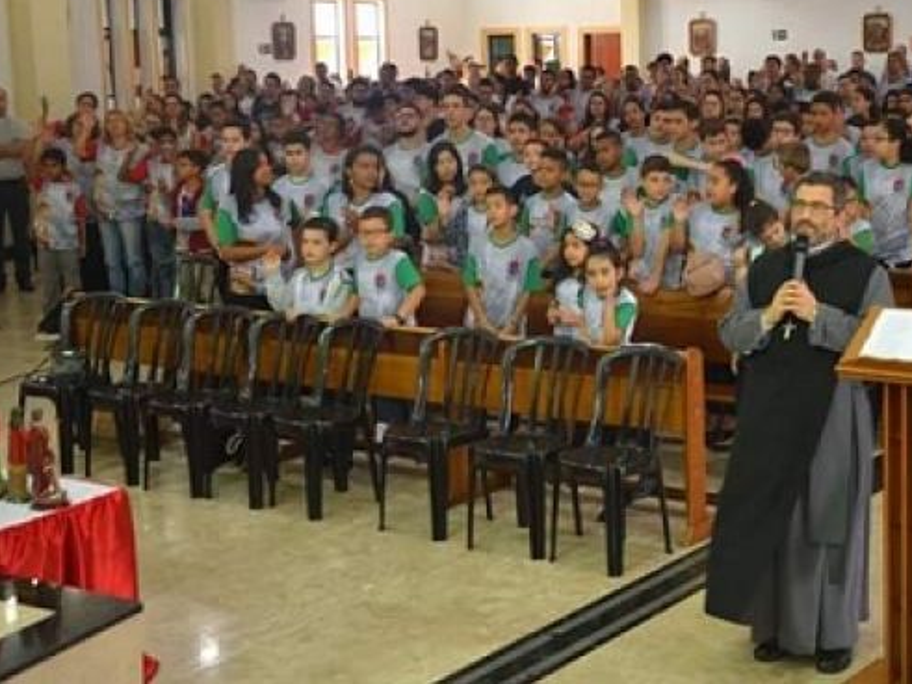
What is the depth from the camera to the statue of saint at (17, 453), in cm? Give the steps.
Edge pixels: (17, 405), (18, 501)
Physical span across the line of sight: about 28.0 cm
Span in the image = sqrt((18 - 17)^2 + (501 - 405)^2) = 96 px
Focal length: about 1520 px
Distance = focal length * physical span / span in the image = 1520 * 28.0 / 96 = 443.3 cm
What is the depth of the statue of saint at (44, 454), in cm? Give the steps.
Edge pixels: (33, 408), (50, 509)
Physical span across the line of sight: about 29.1 cm
Span in the image = sqrt((50 - 33)^2 + (509 - 408)^2) = 102 px
Distance = focal length * physical span / span in the image = 1520 * 29.1 / 102 = 433.6 cm
